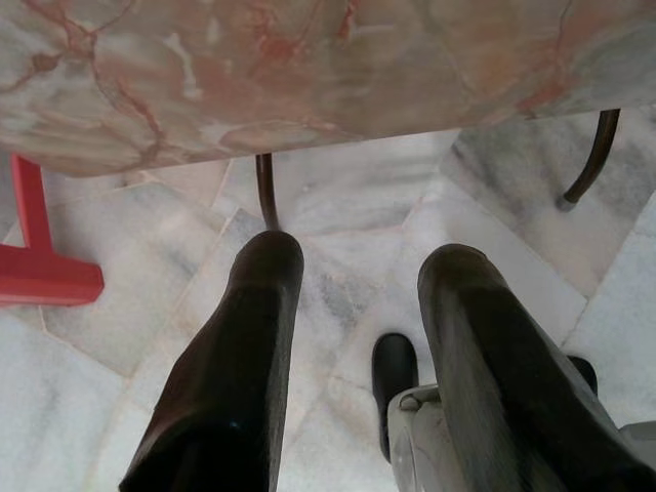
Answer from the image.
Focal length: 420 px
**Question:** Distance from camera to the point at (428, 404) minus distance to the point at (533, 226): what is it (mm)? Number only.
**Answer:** -325

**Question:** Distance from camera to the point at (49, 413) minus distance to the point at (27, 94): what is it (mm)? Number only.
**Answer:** 372

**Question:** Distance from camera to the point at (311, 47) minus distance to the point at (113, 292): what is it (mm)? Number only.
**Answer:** -404

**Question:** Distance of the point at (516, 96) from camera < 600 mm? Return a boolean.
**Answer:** true

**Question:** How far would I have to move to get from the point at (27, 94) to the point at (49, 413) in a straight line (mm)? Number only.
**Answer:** 580

